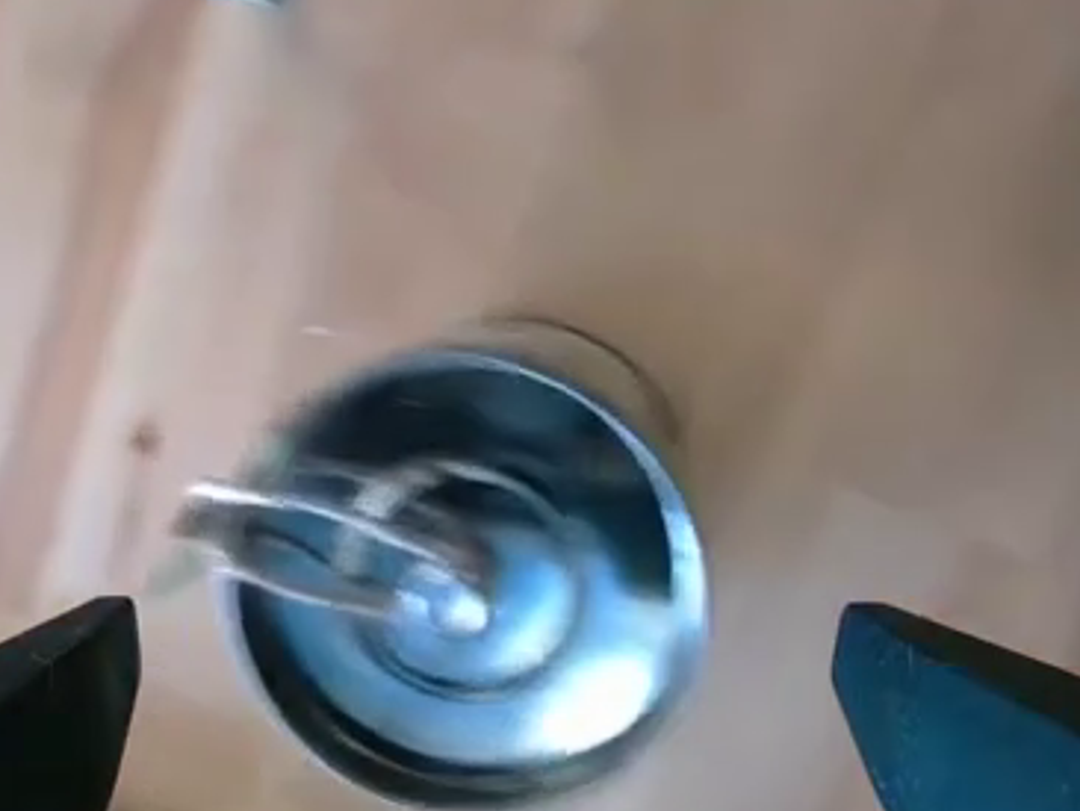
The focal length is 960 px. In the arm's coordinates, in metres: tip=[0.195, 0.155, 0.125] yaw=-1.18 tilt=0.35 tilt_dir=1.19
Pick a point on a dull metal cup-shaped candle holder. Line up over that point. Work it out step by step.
Dull metal cup-shaped candle holder: at (473, 573)
Spot straight below the gripper: (542, 590)
Error right in the image ≈ -0.010 m
Error up in the image ≈ 0.003 m
Image right, in the arm's axes = (cos(yaw), sin(yaw)) = (cos(-1.18), sin(-1.18)) = (0.381, -0.925)
Image up, in the arm's axes = (-sin(yaw), cos(yaw)) = (0.925, 0.381)
Move = error right * image right + error up * image up = -0.010 * (0.381, -0.925) + 0.003 * (0.925, 0.381) = (-0.001, 0.010) m
Target = tip + move = (0.195, 0.155) + (-0.001, 0.010) = (0.194, 0.165) m
Distance to move = sqrt((-0.001)^2 + 0.010^2) = 0.010 m
Lined up before moving (within 0.02 m)? 0.010 < 0.02, so yes
